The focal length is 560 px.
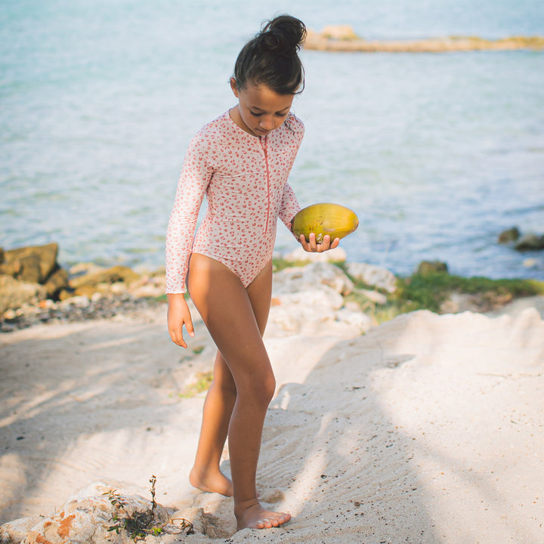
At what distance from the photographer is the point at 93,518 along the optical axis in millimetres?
2197

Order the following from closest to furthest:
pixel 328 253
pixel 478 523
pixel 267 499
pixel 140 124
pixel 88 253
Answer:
pixel 478 523 → pixel 267 499 → pixel 328 253 → pixel 88 253 → pixel 140 124

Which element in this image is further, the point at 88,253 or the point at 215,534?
the point at 88,253

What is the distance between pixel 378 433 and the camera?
2.92 metres

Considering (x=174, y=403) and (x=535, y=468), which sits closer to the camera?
(x=535, y=468)

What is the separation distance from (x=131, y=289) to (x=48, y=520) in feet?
18.5

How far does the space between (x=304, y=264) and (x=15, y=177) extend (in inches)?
367

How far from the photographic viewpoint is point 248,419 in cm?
235

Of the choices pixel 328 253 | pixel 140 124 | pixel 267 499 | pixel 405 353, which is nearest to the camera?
pixel 267 499

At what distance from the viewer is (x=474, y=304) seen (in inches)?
250

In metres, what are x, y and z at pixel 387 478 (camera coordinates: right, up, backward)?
(0.52, -0.94, -2.54)

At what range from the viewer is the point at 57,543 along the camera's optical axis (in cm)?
212

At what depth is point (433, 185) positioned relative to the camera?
45.3 ft

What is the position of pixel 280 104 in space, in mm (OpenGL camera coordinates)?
(33, 639, -2135)

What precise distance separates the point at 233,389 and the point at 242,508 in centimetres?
53

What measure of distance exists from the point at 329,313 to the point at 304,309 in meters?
0.25

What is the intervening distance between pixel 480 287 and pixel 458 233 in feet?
14.0

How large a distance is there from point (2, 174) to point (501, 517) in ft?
47.2

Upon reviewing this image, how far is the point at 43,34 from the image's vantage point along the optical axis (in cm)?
3147

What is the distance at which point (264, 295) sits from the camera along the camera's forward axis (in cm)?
261

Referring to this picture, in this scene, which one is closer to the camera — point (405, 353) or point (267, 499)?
point (267, 499)

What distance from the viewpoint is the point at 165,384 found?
4598mm

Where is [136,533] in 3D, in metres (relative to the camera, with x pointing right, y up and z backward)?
(-0.54, -1.04, -2.22)
